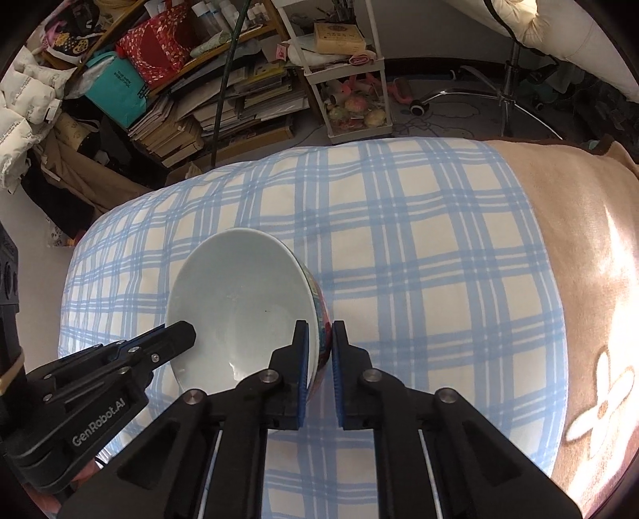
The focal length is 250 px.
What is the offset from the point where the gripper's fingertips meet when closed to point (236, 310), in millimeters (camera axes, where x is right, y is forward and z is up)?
(-56, 26, 6)

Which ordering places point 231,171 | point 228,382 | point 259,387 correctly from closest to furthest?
point 259,387 < point 228,382 < point 231,171

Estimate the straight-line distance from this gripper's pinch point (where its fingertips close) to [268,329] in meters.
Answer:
0.039

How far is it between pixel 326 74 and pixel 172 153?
0.695 meters

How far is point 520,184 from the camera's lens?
146mm

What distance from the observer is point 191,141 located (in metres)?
0.763

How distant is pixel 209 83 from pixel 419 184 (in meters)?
0.842

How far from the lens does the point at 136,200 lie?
1.074 ft

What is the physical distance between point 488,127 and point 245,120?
85.7cm

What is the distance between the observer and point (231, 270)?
146mm

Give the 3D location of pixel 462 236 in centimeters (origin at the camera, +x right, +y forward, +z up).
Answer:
(9.7, 14.6, 1.9)

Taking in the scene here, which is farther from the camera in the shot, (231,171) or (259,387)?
(231,171)

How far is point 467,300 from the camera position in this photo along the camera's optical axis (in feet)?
0.426

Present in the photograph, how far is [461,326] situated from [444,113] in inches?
33.76

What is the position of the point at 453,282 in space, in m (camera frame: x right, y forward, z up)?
(0.084, 0.137, -0.011)

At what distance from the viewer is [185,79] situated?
547 mm

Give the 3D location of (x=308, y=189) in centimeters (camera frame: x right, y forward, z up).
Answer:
(-0.8, 19.5, 6.2)

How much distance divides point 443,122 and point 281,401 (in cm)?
89.9

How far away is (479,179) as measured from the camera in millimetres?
158

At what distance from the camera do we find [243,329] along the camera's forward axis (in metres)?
0.154

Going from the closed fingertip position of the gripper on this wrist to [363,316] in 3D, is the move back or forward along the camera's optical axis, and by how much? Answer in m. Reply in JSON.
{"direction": "forward", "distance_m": 0.021}

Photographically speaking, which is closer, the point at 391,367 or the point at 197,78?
the point at 391,367

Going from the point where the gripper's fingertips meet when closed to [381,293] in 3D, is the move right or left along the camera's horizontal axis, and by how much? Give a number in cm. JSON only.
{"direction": "right", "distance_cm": 3.8}

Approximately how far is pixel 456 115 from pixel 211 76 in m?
0.857

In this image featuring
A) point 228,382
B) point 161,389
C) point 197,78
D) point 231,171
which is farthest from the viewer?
point 197,78

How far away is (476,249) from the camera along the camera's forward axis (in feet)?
0.457

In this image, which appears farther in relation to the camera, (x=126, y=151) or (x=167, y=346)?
(x=126, y=151)
